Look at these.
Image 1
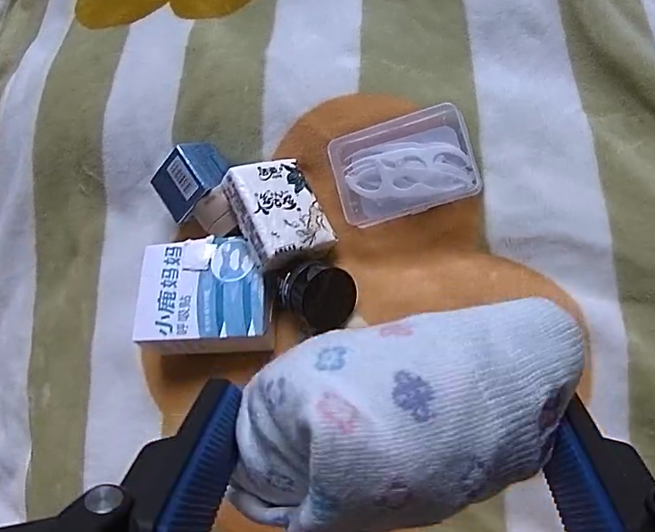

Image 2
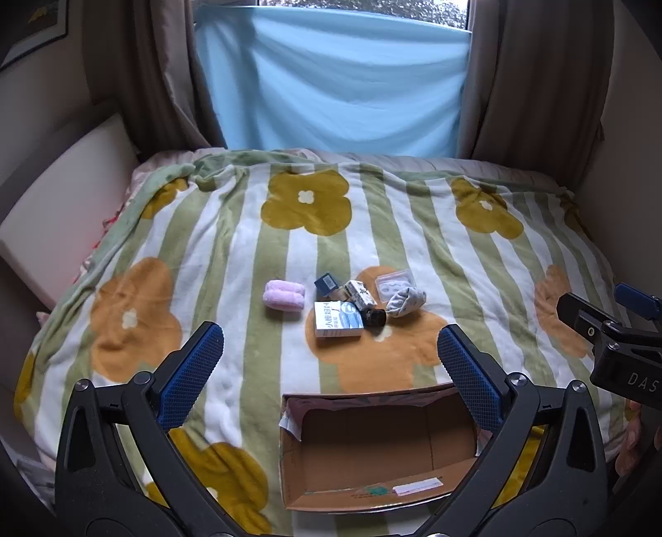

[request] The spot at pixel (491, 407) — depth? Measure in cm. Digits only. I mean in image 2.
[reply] 5.9
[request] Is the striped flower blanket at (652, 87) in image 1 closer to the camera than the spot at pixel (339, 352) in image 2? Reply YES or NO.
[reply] YES
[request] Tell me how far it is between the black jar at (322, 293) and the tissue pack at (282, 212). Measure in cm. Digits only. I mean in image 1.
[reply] 5.2
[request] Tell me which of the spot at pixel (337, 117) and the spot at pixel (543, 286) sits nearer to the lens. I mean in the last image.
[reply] spot at pixel (543, 286)
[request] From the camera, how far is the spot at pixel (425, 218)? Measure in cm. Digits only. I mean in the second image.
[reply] 67.1
